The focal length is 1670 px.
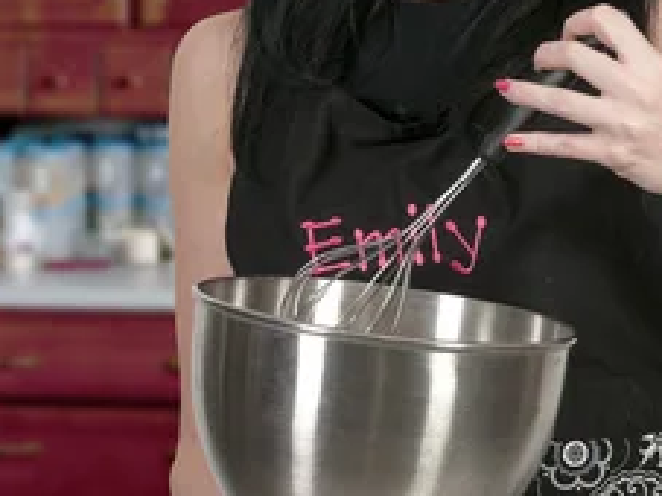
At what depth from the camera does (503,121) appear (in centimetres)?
93

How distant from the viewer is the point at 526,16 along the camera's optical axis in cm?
103

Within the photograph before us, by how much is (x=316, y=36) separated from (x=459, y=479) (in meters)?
0.38

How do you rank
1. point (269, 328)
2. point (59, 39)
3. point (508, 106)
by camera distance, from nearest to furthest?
1. point (269, 328)
2. point (508, 106)
3. point (59, 39)

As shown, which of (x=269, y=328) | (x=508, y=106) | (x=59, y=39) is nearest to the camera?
(x=269, y=328)

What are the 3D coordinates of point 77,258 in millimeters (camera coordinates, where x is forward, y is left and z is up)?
(3041, 463, -20)

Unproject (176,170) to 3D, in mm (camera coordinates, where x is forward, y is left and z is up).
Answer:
(1136, 105, 52)

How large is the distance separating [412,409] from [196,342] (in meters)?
0.13

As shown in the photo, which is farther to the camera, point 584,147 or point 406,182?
point 406,182

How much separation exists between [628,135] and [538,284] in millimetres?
226

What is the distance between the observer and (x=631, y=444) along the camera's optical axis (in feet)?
3.36

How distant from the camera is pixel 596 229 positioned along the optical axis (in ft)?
3.36

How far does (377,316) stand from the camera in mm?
956

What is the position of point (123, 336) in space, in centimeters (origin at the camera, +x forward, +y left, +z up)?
(283, 35, -15)

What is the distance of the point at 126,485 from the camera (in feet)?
9.41

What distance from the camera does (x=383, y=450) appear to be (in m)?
0.78

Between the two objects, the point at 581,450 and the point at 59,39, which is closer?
the point at 581,450

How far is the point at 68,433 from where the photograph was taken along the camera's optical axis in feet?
9.38

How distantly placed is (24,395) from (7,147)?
46 centimetres

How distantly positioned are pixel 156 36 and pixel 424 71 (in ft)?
6.44

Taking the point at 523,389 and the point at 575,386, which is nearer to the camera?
the point at 523,389

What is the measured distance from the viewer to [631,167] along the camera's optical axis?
0.82m

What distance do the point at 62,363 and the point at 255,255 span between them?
6.05 ft
